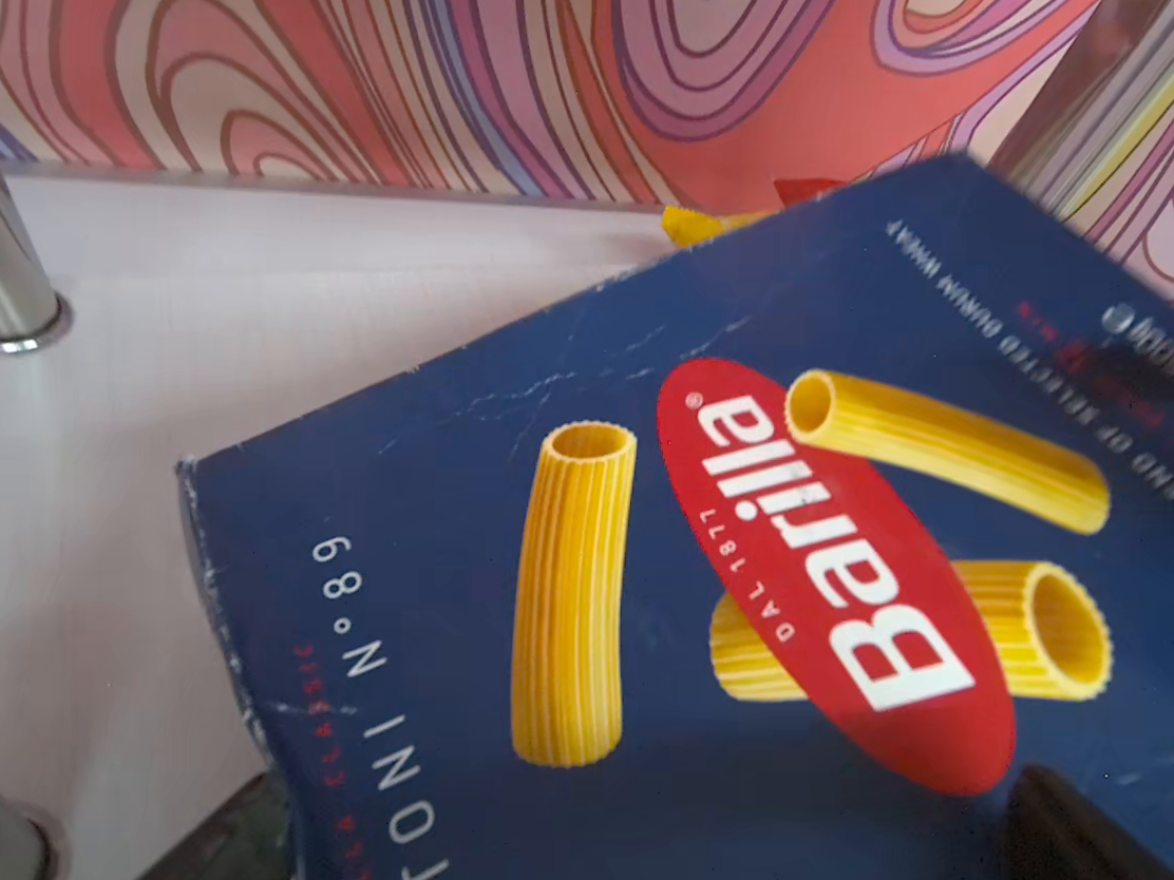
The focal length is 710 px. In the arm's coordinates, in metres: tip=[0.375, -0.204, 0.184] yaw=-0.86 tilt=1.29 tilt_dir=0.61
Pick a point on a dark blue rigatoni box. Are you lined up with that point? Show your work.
Dark blue rigatoni box: at (648, 805)
Where the gripper would land, going straight down: (616, 845)
Gap right in the picture: about 0.005 m
Gap up in the picture: about 0.005 m
Picture right, in the arm's axes = (cos(yaw), sin(yaw)) = (cos(-0.86), sin(-0.86)) = (0.652, -0.758)
Picture up, in the arm's axes = (-sin(yaw), cos(yaw)) = (0.758, 0.652)
Move = gap right * picture right + gap up * picture up = 0.005 * (0.652, -0.758) + 0.005 * (0.758, 0.652) = (0.007, -0.001) m
Target = tip + move = (0.375, -0.204) + (0.007, -0.001) = (0.382, -0.205) m
Length of the move = sqrt(0.007^2 + (-0.001)^2) = 0.007 m
Lined up (within 0.02 m)? 0.007 < 0.02, so yes
